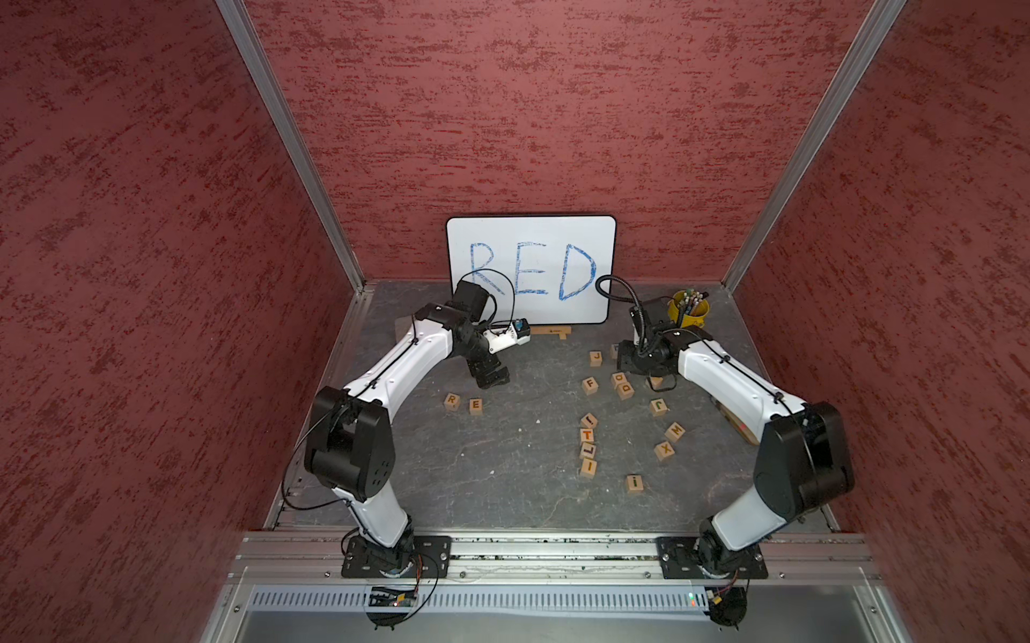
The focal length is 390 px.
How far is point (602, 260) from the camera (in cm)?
98.8
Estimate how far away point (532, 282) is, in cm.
100.3
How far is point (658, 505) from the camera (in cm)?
82.6
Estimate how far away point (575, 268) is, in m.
0.99
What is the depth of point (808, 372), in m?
0.93
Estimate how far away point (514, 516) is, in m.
0.81
